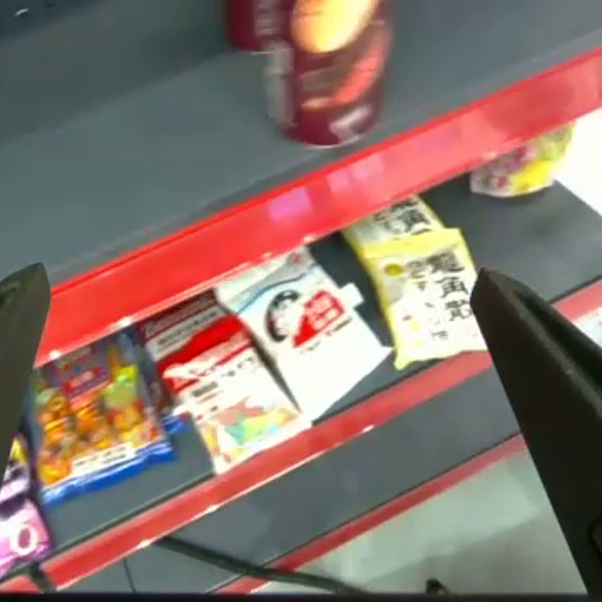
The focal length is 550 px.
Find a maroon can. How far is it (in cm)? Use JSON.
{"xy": [330, 40], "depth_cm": 27.2}
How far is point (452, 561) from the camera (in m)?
1.019
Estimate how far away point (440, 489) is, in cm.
101.3
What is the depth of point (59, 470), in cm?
65.6
